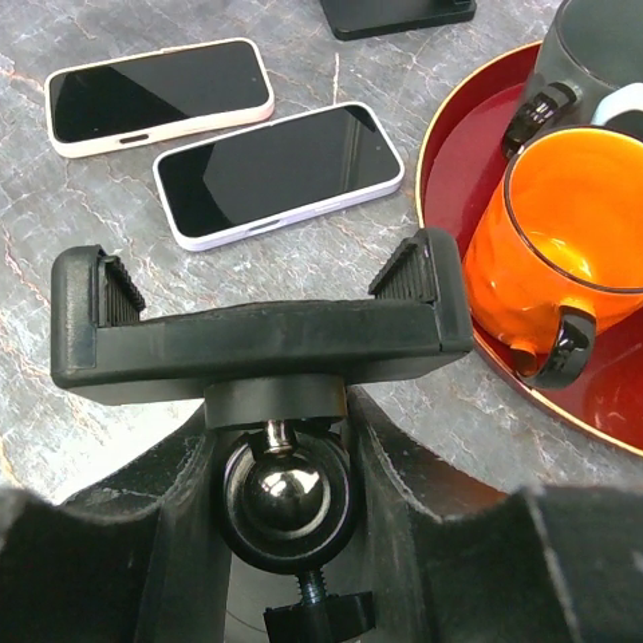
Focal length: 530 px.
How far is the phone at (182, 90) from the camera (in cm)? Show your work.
True size ≈ 15.0 cm
Edges: (48, 117), (266, 74)
Size in the image = √((266 − 48)² + (117 − 74)²) = 222 px
Depth = focal length × true size ÷ size in the image = 530 × 15.0 ÷ 222 = 35.8 cm
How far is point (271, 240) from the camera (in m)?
0.320
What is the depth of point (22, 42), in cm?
39.1
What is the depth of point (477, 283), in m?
0.270
